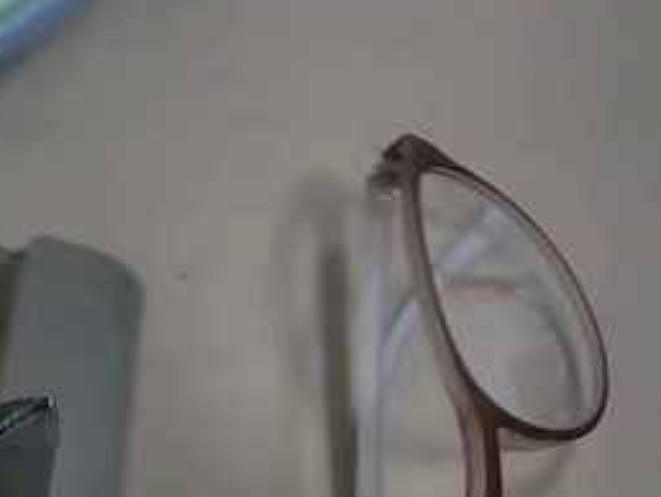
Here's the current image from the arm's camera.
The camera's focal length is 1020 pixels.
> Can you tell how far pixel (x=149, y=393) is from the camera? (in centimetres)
16.4 cm
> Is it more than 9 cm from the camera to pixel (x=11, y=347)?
Yes
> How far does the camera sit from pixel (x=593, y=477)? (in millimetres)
166 mm
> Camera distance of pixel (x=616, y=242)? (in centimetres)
19.3 cm
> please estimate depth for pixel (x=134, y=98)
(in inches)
7.7 in
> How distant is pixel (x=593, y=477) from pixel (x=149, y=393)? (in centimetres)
7.4 cm
